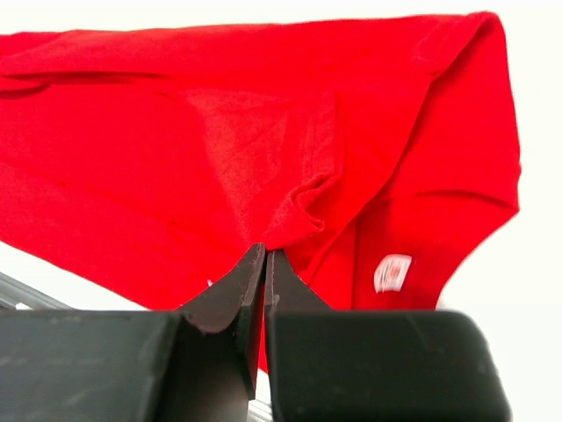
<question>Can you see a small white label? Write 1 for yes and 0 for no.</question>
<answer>1</answer>
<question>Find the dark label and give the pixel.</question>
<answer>This image doesn't seem to have a dark label in it.</answer>
